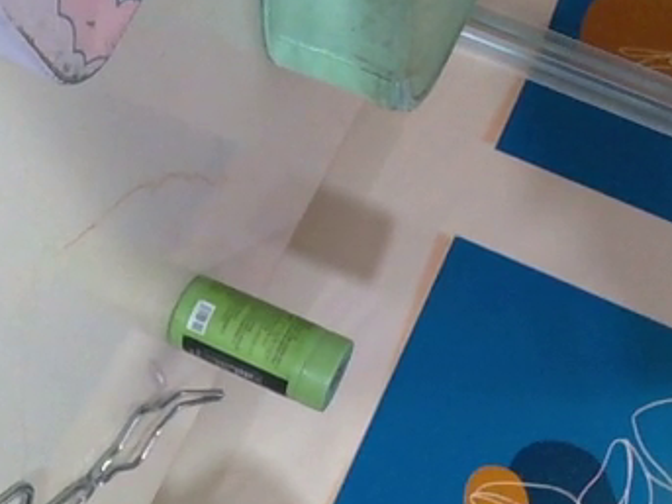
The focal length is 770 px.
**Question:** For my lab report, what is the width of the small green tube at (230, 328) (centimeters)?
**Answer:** 4.7 cm.

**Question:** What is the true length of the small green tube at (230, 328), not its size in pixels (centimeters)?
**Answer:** 11.0 cm.

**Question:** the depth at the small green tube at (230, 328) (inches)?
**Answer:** 18.5 in.

